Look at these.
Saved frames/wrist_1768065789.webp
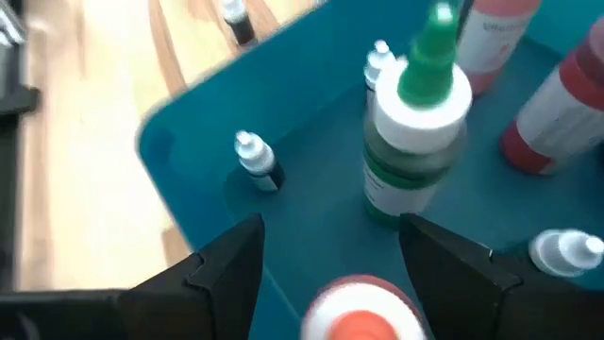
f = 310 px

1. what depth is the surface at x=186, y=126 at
It's about 15.8 cm away.
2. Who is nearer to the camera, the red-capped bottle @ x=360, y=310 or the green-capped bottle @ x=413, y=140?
The red-capped bottle.
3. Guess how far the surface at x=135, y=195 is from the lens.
20.3 cm from the camera.
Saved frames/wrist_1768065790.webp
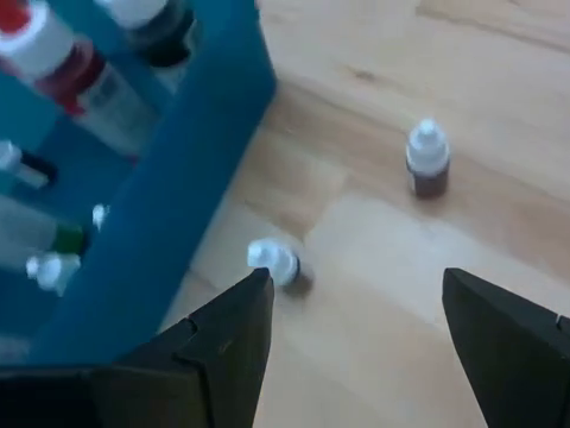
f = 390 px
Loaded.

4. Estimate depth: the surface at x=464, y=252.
16.8 cm or so.
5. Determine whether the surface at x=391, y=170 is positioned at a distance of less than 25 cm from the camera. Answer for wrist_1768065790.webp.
Yep
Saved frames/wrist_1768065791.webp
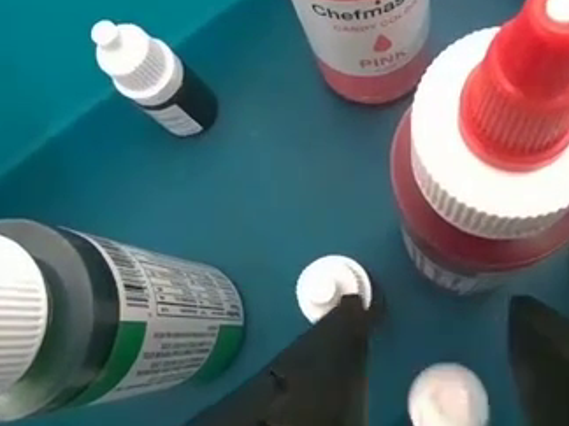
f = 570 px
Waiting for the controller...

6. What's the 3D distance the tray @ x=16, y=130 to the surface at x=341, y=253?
Best guess: 10.7 cm.
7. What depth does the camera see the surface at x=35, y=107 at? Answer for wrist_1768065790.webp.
Approximately 29.0 cm.
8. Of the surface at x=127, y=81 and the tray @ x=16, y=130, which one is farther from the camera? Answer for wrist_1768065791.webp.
Looks like the tray @ x=16, y=130.
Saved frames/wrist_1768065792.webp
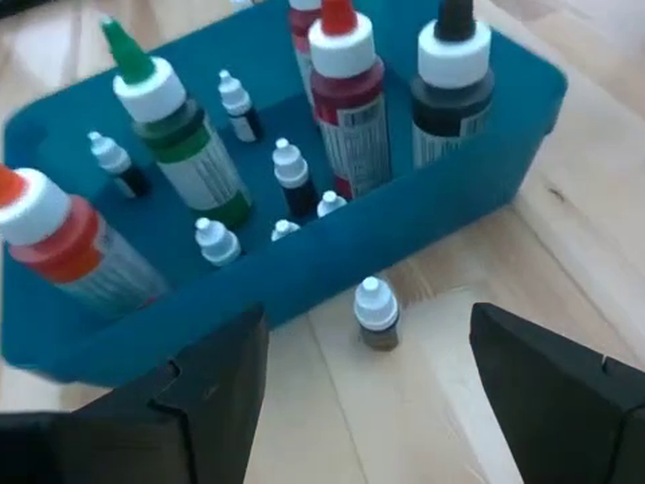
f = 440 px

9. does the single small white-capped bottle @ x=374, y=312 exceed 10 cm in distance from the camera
Yep
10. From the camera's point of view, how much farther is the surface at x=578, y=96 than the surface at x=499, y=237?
Depth difference is 4.6 cm.
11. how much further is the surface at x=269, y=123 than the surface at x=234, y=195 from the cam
Around 6.7 cm deeper.
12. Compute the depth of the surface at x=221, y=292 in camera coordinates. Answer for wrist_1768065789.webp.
Roughly 6.5 cm.
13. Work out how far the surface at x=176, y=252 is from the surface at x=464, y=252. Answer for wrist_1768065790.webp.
It's about 14.0 cm.
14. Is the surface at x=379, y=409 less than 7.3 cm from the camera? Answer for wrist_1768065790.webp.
Nope
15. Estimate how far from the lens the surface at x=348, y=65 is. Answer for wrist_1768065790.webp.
The camera is 23.1 cm from the surface at x=348, y=65.
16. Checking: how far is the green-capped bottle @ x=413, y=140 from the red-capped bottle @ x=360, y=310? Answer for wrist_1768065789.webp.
About 5.1 cm, straight-line.
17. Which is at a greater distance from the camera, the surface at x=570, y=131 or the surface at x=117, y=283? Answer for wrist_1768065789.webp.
The surface at x=117, y=283 is the more distant one.
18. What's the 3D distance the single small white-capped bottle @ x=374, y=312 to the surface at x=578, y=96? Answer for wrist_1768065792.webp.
It's about 20.8 cm.
